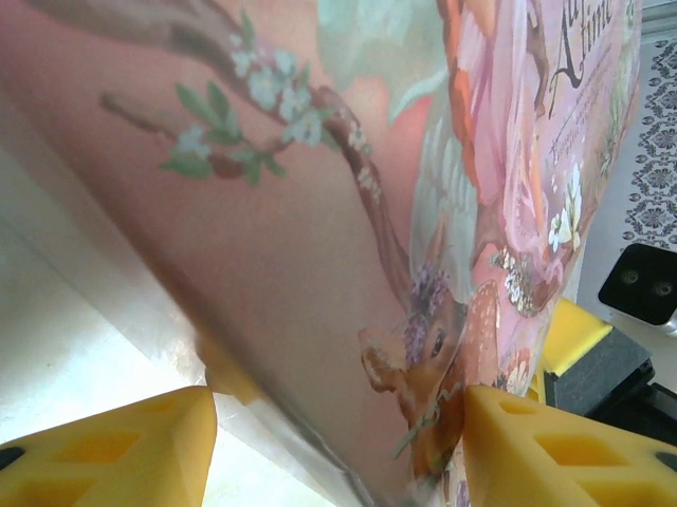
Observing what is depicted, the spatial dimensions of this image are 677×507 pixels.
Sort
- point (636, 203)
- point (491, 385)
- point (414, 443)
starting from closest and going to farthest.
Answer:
point (414, 443) < point (491, 385) < point (636, 203)

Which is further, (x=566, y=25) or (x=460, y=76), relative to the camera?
(x=566, y=25)

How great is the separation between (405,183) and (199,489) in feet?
0.24

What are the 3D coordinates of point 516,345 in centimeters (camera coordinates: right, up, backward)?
(5.2, -2.5, -11.7)

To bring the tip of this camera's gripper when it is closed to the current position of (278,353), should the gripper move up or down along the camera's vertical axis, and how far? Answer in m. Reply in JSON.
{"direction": "up", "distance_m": 0.020}

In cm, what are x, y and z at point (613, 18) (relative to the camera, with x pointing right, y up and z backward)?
(10.0, 8.5, -14.7)

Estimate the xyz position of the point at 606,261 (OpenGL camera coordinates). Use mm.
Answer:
(430, -7, -643)

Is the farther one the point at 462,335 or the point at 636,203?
the point at 636,203

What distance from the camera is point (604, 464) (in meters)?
0.07

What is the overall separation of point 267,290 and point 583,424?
6.1 cm

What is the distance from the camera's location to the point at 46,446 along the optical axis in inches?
2.54

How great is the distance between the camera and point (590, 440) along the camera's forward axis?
0.229ft

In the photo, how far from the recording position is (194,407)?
0.267 feet

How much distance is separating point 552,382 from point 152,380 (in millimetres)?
157

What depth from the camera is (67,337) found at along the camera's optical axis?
108 mm

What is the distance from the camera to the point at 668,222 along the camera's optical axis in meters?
0.60

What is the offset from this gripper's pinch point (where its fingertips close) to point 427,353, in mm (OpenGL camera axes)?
(17, 16, 16)

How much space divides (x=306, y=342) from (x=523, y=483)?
0.132ft

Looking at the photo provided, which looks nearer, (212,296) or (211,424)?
(212,296)

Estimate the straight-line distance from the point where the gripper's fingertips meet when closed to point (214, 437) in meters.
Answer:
0.03

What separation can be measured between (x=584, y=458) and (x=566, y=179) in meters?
0.09

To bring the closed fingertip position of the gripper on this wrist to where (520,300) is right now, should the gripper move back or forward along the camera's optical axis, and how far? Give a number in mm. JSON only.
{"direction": "forward", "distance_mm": 19}

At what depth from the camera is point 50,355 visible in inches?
4.14

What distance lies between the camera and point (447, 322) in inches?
3.22

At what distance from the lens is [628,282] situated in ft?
0.76

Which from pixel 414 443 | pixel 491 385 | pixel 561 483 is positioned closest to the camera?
pixel 561 483

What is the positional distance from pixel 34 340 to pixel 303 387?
78mm
